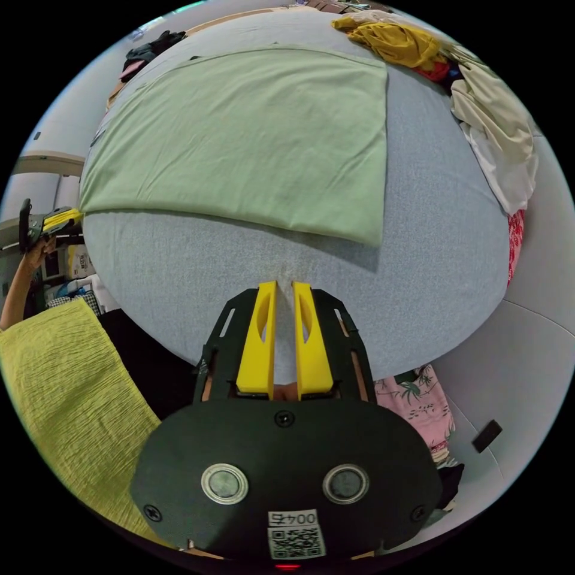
What's the as-the-crow-flies distance from the spot at pixel (x=389, y=170) to the spot at pixel (x=339, y=218) in centimeters? Roughly is fine. Leave out the unit. -> 12
Where along the depth axis is the spot at pixel (x=214, y=229), counting from the camera in centimeters? Roughly is fine. Leave out the unit. -> 19
Is it more than 38 centimeters from the camera to the spot at pixel (x=389, y=170)? -> no
What distance separates the spot at pixel (x=339, y=218) from the camera in centimeters? Roughly is fine. Leave out the unit. -> 15
